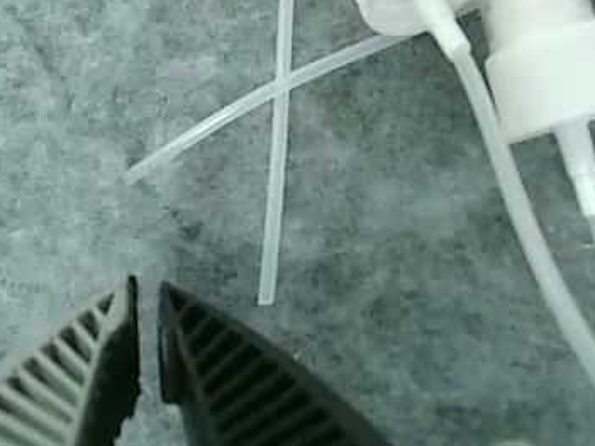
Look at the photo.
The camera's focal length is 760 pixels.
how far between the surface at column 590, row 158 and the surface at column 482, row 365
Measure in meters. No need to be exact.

roughly 0.04 metres

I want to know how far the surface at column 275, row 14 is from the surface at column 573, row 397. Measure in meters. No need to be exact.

It comes to 0.09 metres.

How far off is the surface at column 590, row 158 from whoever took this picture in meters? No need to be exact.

The surface at column 590, row 158 sits about 0.14 metres away.

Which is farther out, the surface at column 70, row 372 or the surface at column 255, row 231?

The surface at column 255, row 231 is farther.

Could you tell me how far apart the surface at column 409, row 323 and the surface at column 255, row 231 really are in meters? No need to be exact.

Just about 0.03 metres.

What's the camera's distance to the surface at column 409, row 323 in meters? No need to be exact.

Approximately 0.14 metres.

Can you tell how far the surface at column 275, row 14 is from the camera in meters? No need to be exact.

0.15 metres or so.

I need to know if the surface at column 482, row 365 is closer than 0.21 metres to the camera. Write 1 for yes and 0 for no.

1

